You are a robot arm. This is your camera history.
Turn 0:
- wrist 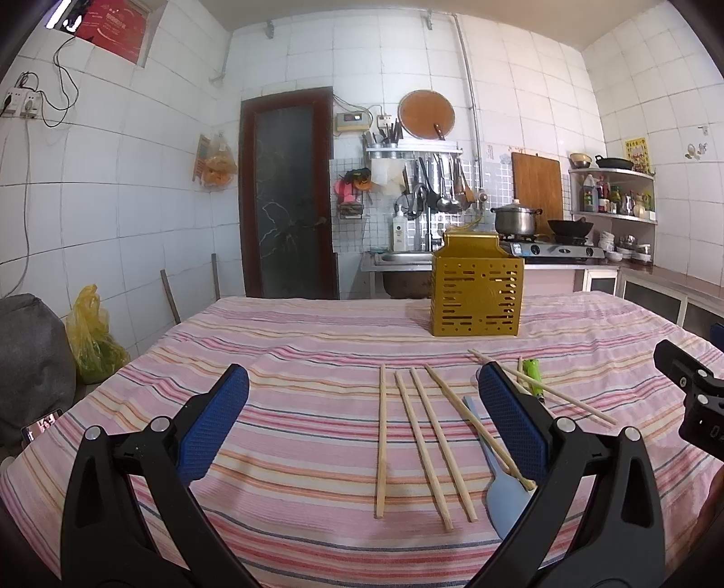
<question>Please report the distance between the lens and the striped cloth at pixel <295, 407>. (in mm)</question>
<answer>About 264 mm.</answer>
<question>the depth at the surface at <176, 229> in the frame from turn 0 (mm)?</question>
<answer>About 1348 mm.</answer>
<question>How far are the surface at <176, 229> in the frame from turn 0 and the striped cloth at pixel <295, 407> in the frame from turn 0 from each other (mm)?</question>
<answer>Roughly 1554 mm in a straight line.</answer>
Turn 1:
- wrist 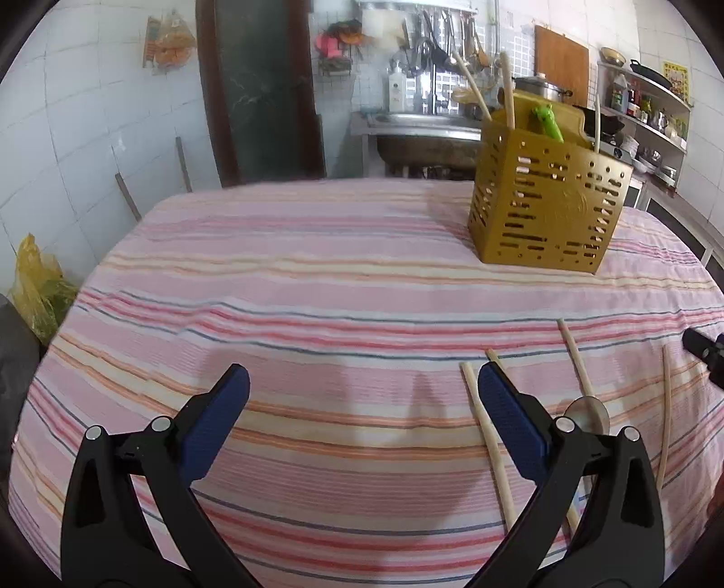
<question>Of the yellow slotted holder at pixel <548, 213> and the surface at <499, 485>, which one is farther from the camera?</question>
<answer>The yellow slotted holder at pixel <548, 213> sits farther back.</answer>
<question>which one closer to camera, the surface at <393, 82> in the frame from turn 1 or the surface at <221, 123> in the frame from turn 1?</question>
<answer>The surface at <393, 82> in the frame from turn 1 sits closer.</answer>
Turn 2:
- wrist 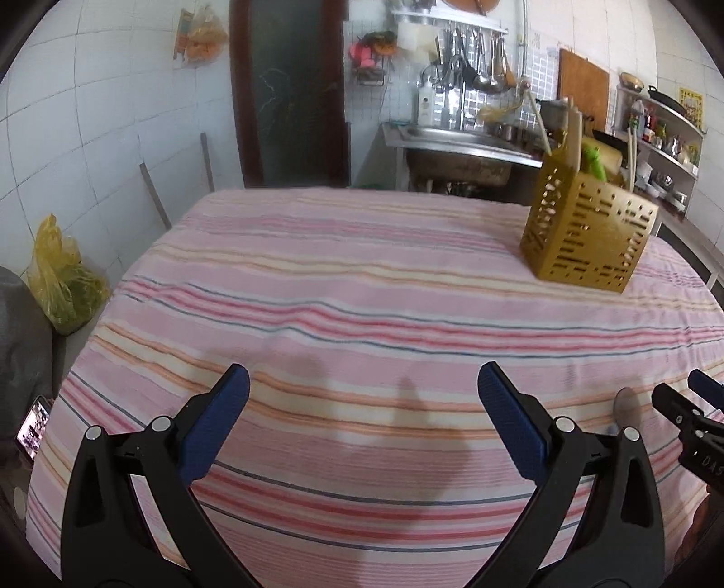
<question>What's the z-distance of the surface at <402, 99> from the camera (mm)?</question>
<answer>1182 mm or so.</answer>
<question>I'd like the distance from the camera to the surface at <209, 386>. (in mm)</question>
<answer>It's roughly 161 mm from the lens.</answer>
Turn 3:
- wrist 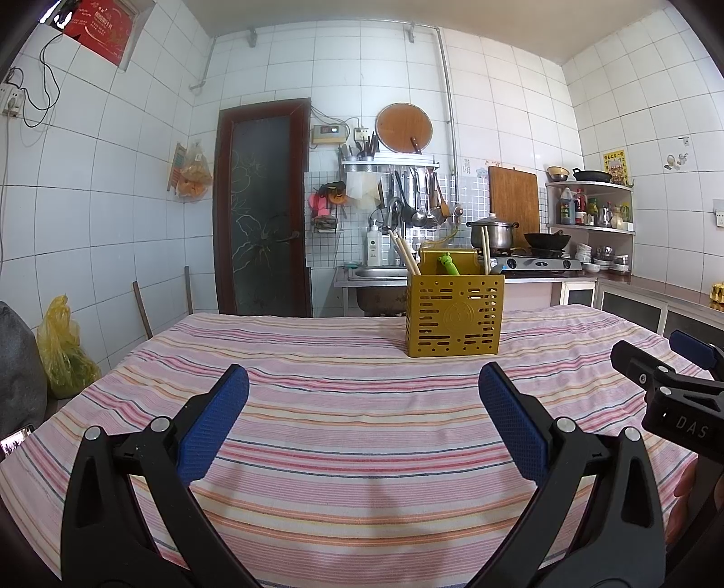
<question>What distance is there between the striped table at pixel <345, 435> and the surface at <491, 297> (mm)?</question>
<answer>Somewhere around 295 mm.</answer>
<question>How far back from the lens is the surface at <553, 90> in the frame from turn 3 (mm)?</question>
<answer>Its depth is about 1547 mm.</answer>
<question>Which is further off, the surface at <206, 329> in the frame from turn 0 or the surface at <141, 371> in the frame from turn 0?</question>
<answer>My answer is the surface at <206, 329> in the frame from turn 0.</answer>
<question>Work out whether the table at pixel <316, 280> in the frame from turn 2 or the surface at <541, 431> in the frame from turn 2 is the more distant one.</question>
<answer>The more distant is the table at pixel <316, 280> in the frame from turn 2.</answer>
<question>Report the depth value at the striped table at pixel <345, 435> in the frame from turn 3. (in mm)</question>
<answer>241 mm or so.</answer>
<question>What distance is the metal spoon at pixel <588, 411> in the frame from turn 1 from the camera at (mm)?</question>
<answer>I'd say 120 mm.</answer>
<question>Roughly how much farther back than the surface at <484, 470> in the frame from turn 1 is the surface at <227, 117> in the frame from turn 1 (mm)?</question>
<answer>It's 1110 mm deeper.</answer>
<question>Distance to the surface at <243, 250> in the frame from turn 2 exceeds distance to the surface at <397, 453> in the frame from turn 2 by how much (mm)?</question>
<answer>148 mm farther.</answer>
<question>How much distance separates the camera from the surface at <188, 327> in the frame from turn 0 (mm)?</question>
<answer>That's 440 mm.</answer>
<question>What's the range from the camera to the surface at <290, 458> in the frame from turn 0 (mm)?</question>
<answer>It's about 195 mm away.</answer>
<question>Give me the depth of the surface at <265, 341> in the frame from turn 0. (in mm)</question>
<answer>It's roughly 412 mm from the lens.</answer>
